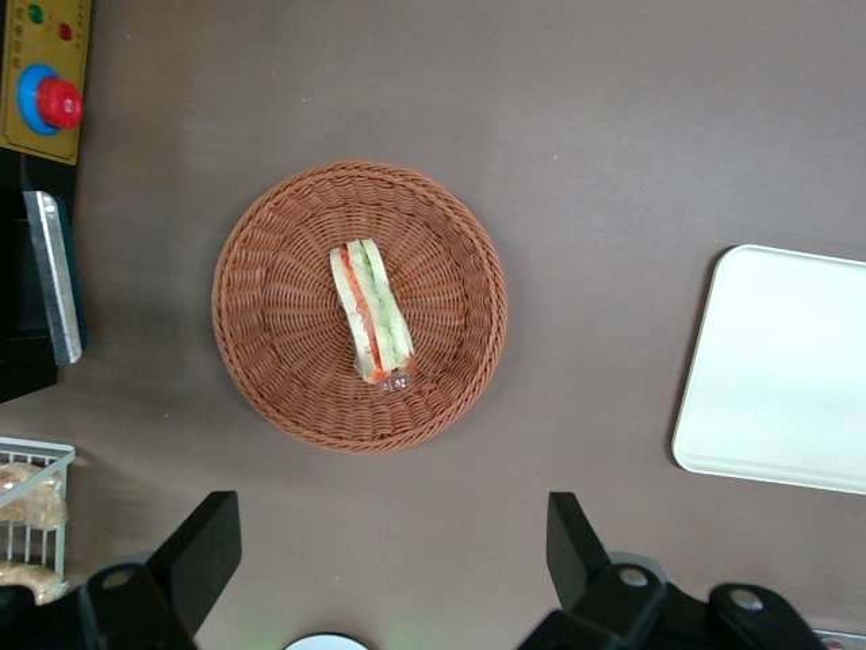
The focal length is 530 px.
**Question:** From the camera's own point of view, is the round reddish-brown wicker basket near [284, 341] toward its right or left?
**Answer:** left

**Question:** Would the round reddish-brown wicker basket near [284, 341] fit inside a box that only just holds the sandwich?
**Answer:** no

